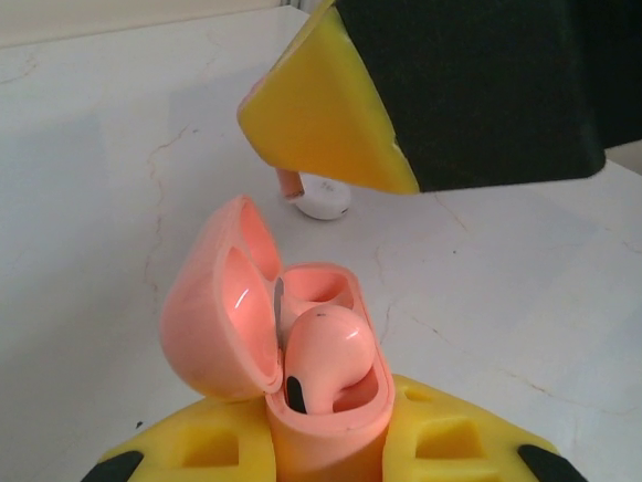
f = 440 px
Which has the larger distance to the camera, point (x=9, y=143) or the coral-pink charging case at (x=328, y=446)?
Point (x=9, y=143).
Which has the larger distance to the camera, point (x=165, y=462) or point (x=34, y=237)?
Point (x=34, y=237).
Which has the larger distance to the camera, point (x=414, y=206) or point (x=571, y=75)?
Point (x=414, y=206).
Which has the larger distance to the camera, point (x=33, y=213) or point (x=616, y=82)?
Point (x=33, y=213).
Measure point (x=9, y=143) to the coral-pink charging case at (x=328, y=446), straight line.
39.4 cm.
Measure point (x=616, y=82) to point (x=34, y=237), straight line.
32.2 cm.
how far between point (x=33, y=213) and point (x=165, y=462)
30.1 cm.
